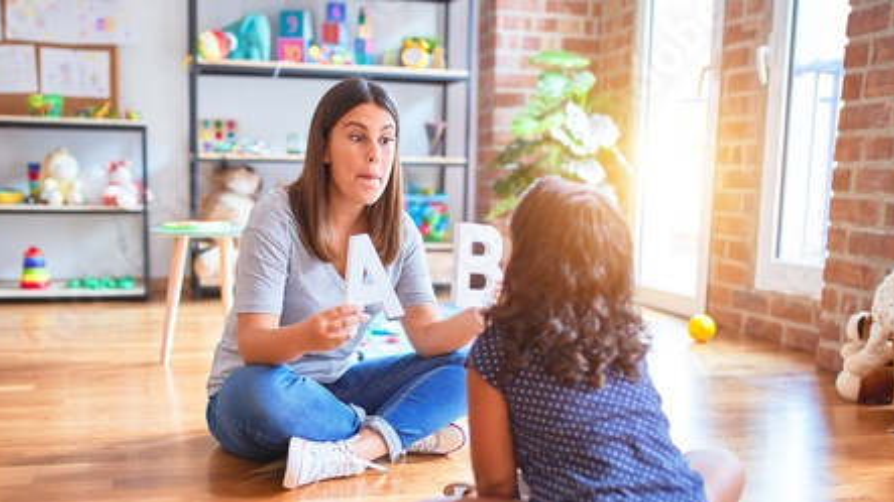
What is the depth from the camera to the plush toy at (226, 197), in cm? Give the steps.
Opposite edges: (243, 164), (220, 220)
Physical span across the line of sight ≈ 27.1 cm
Apparent span = √((243 - 220)² + (220 - 164)²) = 61 px
Focal length ≈ 1030 px
Distance from the camera = focal length × physical span / apparent span = 1030 × 27.1 / 61 = 457.6 cm
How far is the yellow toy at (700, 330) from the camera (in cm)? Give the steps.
Opposite edges: (701, 313), (701, 343)
Physical span across the line of sight ≈ 10.0 cm
Apparent span = 343 - 313 = 30 px
Distance from the camera = focal length × physical span / apparent span = 1030 × 10.0 / 30 = 343.3 cm
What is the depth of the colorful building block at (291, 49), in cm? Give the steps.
Opposite edges: (276, 49), (307, 49)
Physical span across the line of sight ≈ 13.6 cm
Apparent span = 307 - 276 = 31 px
Distance from the camera = focal length × physical span / apparent span = 1030 × 13.6 / 31 = 451.9 cm
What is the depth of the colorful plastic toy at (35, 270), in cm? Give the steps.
Opposite edges: (35, 245), (35, 289)
Physical span across the line of sight ≈ 18.5 cm
Apparent span = 289 - 245 = 44 px
Distance from the camera = focal length × physical span / apparent span = 1030 × 18.5 / 44 = 433.1 cm
